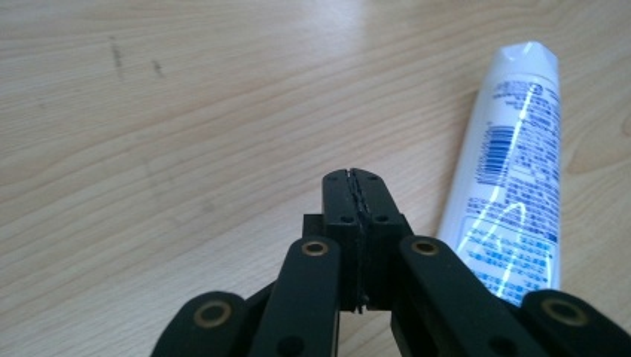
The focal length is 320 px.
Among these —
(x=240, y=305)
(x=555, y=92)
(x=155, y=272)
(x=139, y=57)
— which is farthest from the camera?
(x=139, y=57)

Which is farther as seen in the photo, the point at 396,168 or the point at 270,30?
the point at 270,30

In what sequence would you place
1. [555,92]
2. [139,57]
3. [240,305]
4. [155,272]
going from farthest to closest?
1. [139,57]
2. [555,92]
3. [155,272]
4. [240,305]

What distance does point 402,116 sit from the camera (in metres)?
0.192

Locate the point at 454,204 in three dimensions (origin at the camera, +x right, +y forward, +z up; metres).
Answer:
(0.066, 0.153, -0.012)

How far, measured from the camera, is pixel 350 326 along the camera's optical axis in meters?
0.135

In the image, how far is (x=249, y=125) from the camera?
18.0 cm

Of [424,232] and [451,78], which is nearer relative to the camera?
[424,232]

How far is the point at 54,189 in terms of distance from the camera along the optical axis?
0.154m

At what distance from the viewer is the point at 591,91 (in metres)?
0.217

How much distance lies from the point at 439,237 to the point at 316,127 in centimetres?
8.7

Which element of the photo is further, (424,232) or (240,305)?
(424,232)

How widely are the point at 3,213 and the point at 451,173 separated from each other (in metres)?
0.219

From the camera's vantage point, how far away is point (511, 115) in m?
0.159

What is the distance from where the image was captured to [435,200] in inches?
6.58

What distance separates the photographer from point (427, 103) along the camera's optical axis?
0.199 m

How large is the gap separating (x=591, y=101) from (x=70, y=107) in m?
0.320

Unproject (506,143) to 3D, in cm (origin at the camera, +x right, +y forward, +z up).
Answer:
(9.1, 15.3, 1.7)

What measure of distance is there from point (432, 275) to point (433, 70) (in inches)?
7.31

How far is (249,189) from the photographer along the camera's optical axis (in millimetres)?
162

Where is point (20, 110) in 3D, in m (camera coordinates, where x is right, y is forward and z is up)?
(-0.159, 0.173, 0.037)

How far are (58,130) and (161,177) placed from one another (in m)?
0.065
